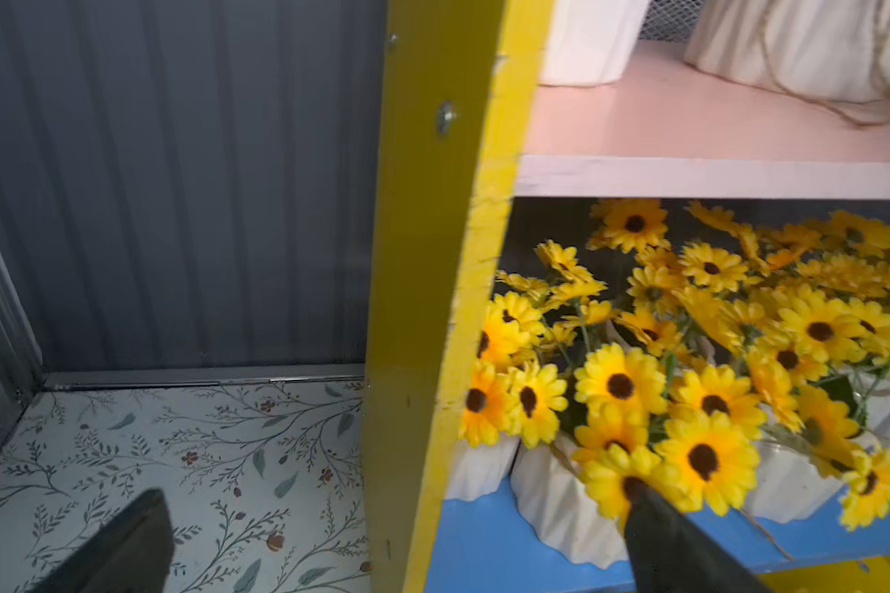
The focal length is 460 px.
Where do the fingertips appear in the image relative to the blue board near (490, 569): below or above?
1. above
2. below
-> 1
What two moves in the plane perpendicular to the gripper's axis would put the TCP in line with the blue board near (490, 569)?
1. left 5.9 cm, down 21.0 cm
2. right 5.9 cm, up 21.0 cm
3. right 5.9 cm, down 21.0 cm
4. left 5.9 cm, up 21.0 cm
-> 3
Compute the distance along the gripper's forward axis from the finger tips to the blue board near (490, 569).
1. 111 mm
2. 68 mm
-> 1
